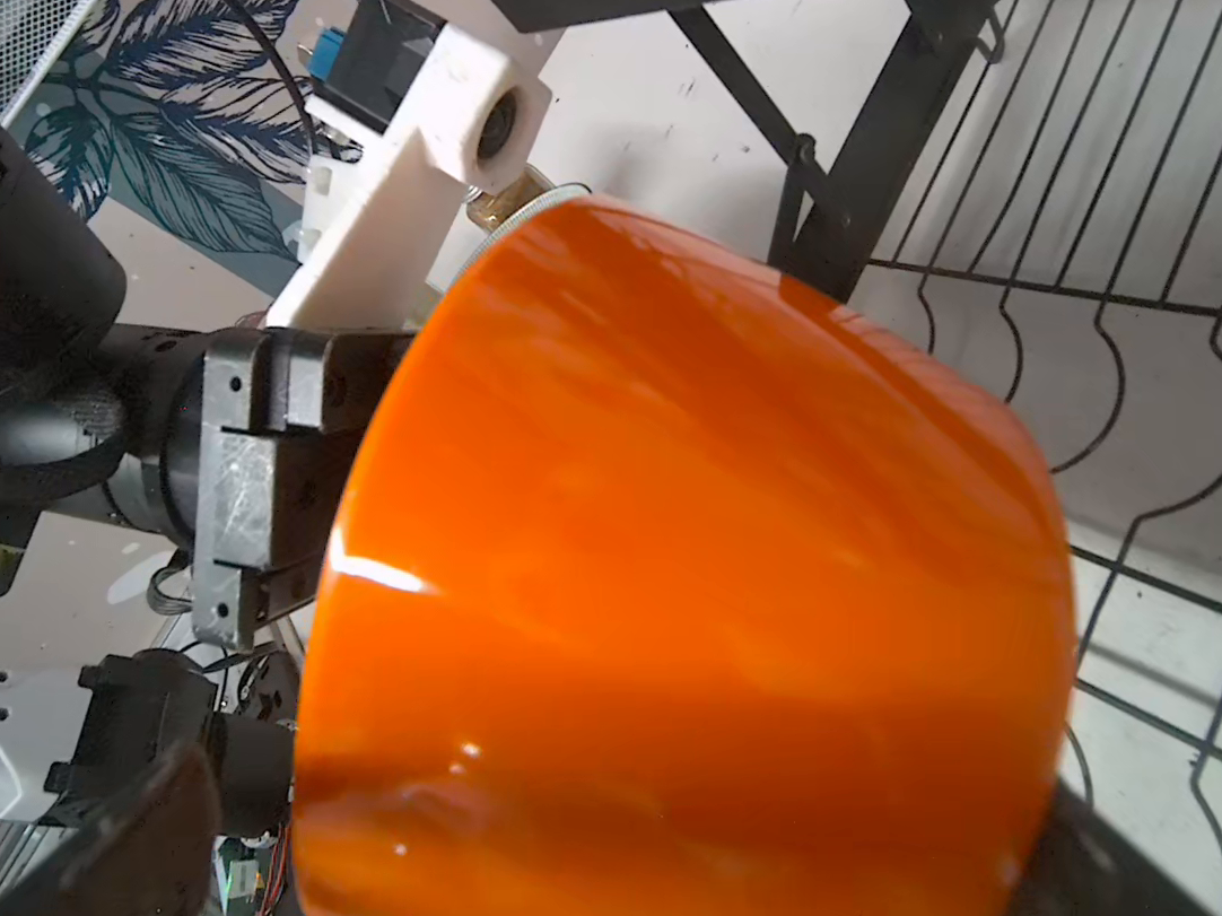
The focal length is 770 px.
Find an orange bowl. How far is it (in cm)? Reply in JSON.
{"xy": [694, 647], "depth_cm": 7.0}
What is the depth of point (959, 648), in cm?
7.2
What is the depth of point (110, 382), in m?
0.203
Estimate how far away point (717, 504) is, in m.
0.074
